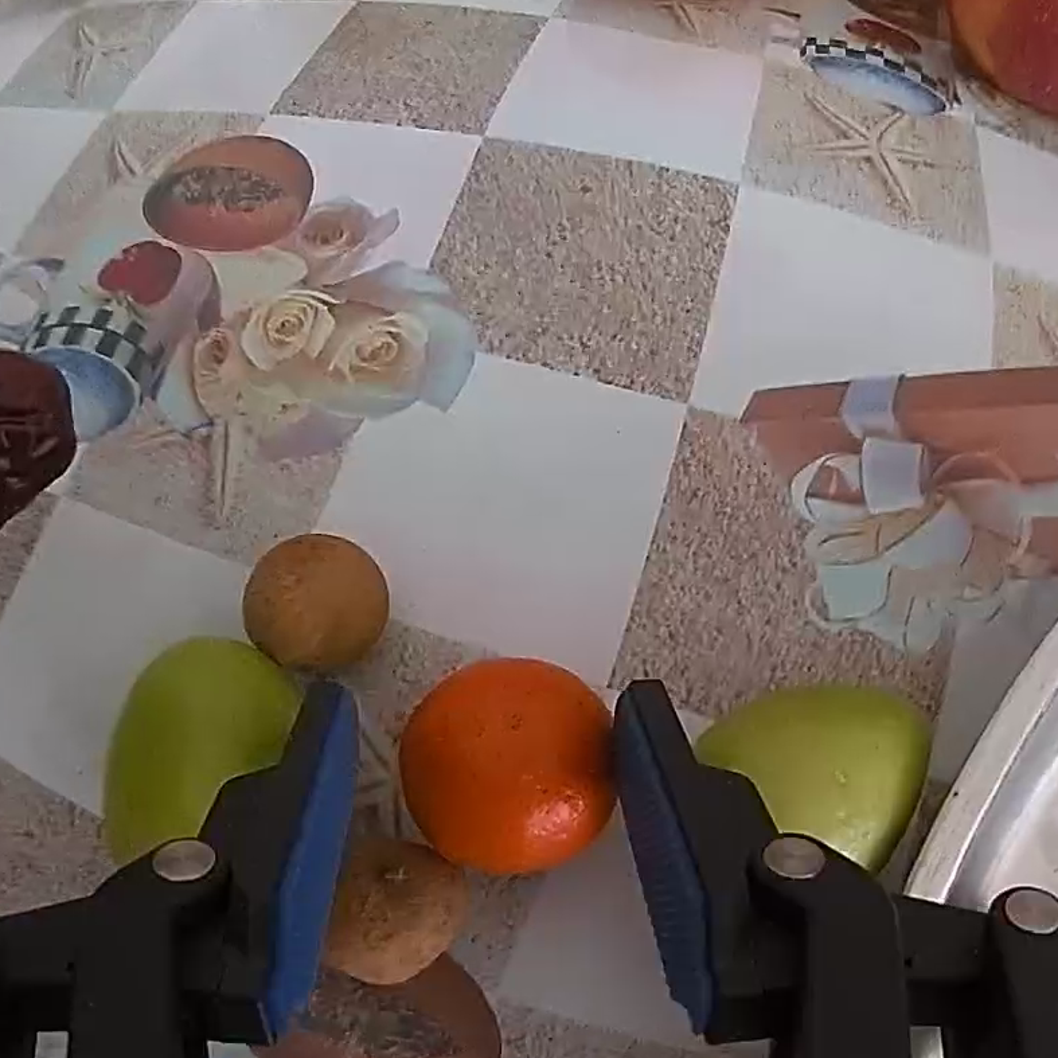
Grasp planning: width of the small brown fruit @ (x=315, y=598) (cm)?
2.6 centimeters
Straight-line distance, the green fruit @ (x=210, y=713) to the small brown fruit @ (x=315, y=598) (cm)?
2.8 centimeters
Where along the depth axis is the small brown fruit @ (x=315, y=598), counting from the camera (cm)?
14.0 centimeters
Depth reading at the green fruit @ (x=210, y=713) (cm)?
12.2 centimeters
